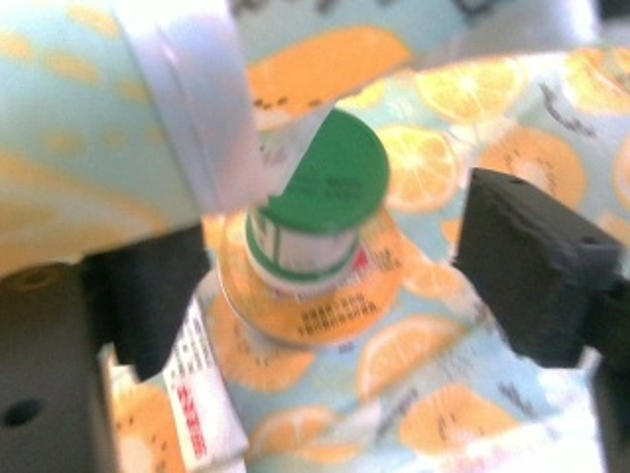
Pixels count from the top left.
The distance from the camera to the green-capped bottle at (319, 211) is 0.12 m.
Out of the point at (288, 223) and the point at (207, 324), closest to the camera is the point at (288, 223).
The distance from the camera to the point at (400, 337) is 0.18 m.
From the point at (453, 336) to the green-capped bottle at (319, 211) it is 0.09 m.
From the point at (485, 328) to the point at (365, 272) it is 0.05 m.
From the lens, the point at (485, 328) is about 0.17 m away.
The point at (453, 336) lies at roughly 0.17 m from the camera.
